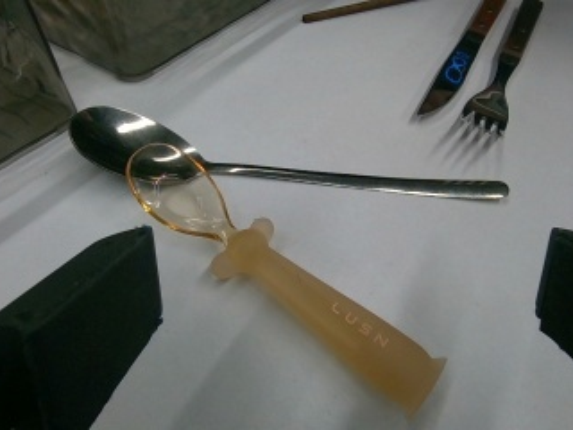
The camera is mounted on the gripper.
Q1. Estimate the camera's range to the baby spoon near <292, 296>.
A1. 12.6 centimeters

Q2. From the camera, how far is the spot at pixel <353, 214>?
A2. 16.1 centimeters

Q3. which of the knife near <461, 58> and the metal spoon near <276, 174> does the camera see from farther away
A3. The knife

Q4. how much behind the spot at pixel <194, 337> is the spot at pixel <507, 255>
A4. 2.6 centimeters

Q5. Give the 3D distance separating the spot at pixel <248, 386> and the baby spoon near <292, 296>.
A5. 3.0 centimeters

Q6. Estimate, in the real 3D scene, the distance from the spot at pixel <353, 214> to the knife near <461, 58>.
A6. 14.6 centimeters

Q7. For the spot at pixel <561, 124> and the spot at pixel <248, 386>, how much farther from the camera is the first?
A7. 8.9 centimeters

